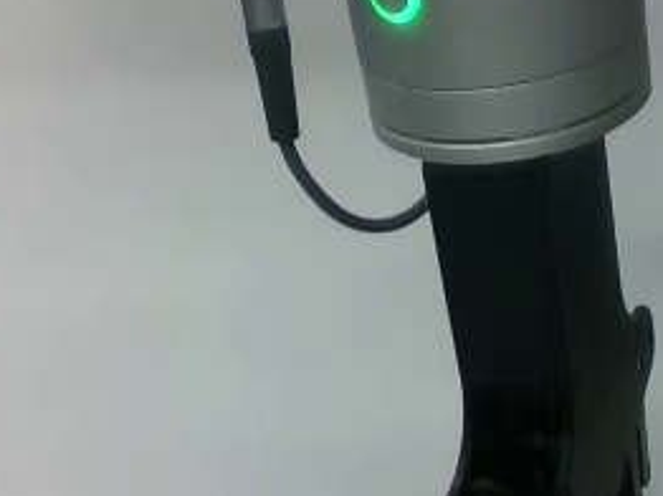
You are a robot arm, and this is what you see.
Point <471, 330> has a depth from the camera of 12.3 inches.
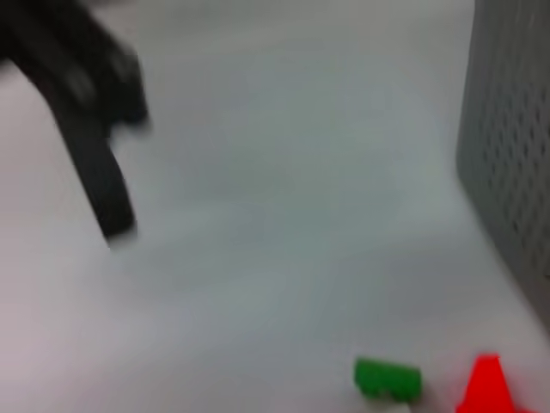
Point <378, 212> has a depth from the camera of 12.6 inches.
